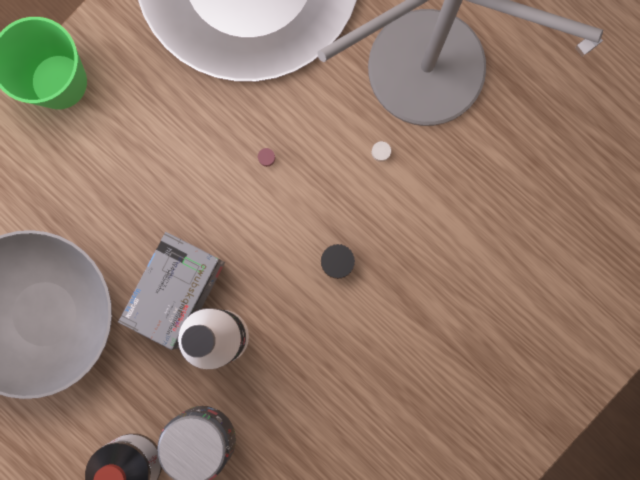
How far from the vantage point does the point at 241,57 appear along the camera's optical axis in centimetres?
121.9

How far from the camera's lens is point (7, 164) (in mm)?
1225

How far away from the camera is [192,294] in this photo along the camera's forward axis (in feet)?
3.734

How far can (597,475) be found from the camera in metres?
1.829

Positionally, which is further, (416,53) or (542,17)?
(416,53)

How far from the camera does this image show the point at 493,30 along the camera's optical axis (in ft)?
4.041

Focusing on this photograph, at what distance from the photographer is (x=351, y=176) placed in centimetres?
122.1

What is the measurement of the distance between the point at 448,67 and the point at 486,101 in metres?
0.059

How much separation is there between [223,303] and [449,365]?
26.4 centimetres

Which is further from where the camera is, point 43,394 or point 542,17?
point 43,394

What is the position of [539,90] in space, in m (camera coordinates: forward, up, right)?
(1.226, 0.171, 0.251)

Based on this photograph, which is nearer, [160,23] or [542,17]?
[542,17]

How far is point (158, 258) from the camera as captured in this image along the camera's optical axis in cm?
114.1

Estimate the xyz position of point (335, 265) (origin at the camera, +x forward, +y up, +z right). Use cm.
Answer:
(118.5, -2.8, 1.7)

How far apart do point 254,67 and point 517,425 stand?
1.638ft

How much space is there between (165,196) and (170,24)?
19.6 centimetres

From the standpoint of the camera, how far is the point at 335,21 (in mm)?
1216
